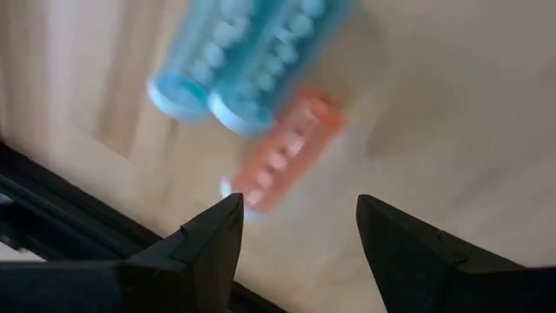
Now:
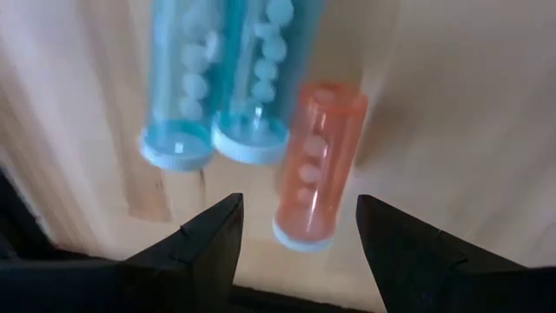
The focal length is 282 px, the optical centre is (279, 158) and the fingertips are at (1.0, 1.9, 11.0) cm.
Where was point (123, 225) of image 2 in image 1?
[81, 143]
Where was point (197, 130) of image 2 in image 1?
[196, 91]
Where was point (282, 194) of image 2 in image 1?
[244, 166]
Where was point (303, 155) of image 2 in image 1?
[276, 143]
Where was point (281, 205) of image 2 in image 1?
[239, 175]
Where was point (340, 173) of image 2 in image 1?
[300, 169]
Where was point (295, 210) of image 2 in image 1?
[249, 185]
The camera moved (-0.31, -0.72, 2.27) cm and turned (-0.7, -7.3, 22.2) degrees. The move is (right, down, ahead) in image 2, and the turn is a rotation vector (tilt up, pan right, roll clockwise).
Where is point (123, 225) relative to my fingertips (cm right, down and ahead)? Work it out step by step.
Same point in image 1: (81, 143)
Lens distortion: small
With the camera's turn undone = (81, 143) rotated by (0.7, 7.3, -22.2) degrees = (137, 205)
Shift in y = 205 - 225 = -20 px
Pixels from centre = 205 - 158 = 47 px
Depth = (focal length × move down - pixels from centre × move ahead) / shift = (282 × (-0.72) - 47 × 2.27) / (-20) = (-203.04 - 106.69) / (-20) = -309.73 / (-20) = 15.5 cm
Right of the camera = (x - centre x) × depth / focal length = (123 - 279) × 15.5 / 282 = -8.6 cm
Down from the camera = (y - centre y) × depth / focal length = (225 - 158) × 15.5 / 282 = 3.7 cm
From the fingertips = (right, down, depth) - fingertips = (-8.6, 3.7, 15.5) - (1.0, 1.9, 11.0) = (-9.6, 1.8, 4.5) cm
If I closed now, would that point be between the fingertips? no
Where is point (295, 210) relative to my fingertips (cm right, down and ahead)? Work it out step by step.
Same point in image 1: (249, 185)
Lens distortion: small
With the camera's turn undone = (249, 185) rotated by (0.7, 7.3, -22.2) degrees = (296, 184)
Shift in y = 184 - 210 = -26 px
Pixels from centre = 184 - 158 = 26 px
Depth = (focal length × move down - pixels from centre × move ahead) / shift = (282 × (-0.72) - 26 × 2.27) / (-26) = (-203.04 - 59.02) / (-26) = -262.06 / (-26) = 10.1 cm
Right of the camera = (x - centre x) × depth / focal length = (295 - 279) × 10.1 / 282 = 0.6 cm
Down from the camera = (y - centre y) × depth / focal length = (210 - 158) × 10.1 / 282 = 1.9 cm
From the fingertips = (right, down, depth) - fingertips = (0.6, 1.9, 10.1) - (1.0, 1.9, 11.0) = (-0.4, 0.0, -0.9) cm
If I closed now, would that point be between the fingertips? yes
